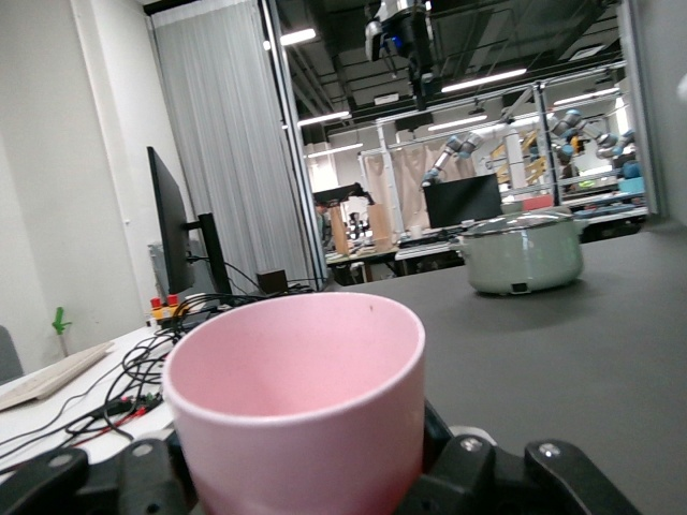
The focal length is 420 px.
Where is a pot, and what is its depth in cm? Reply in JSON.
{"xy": [526, 252], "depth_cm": 82.4}
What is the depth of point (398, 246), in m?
2.967
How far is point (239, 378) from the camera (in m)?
0.134
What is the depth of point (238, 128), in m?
2.760
